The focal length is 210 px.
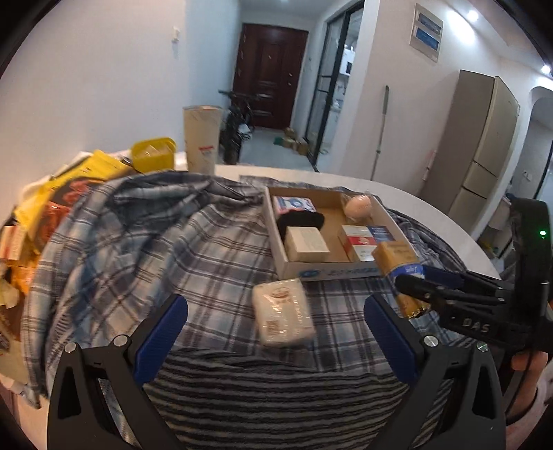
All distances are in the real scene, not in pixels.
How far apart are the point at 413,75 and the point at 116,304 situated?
6.677 ft

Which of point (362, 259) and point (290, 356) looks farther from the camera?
point (362, 259)

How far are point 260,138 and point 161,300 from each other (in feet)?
11.491

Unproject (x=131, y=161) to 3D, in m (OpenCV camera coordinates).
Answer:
(-0.295, -0.147, 0.340)

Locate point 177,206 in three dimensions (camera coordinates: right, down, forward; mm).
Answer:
(-158, -43, 312)

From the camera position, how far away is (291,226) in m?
0.283

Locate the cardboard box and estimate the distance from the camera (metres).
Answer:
[331,273], 0.276 metres

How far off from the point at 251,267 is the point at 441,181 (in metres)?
2.000

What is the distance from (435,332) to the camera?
0.731ft

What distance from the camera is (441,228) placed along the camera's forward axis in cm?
50.2

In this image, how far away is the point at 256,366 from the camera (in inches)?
6.58

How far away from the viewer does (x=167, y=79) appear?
864 millimetres

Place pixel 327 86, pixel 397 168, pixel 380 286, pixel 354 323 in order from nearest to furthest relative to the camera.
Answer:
1. pixel 354 323
2. pixel 380 286
3. pixel 397 168
4. pixel 327 86

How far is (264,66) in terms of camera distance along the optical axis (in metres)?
3.003

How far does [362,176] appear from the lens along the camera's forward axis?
164.5 cm

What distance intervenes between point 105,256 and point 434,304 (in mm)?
350

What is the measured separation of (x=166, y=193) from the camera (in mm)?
292

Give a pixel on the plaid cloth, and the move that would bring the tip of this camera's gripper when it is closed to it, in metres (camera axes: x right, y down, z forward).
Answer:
(145, 249), offset (-0.191, -0.011, 0.136)

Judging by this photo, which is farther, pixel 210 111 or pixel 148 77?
pixel 148 77
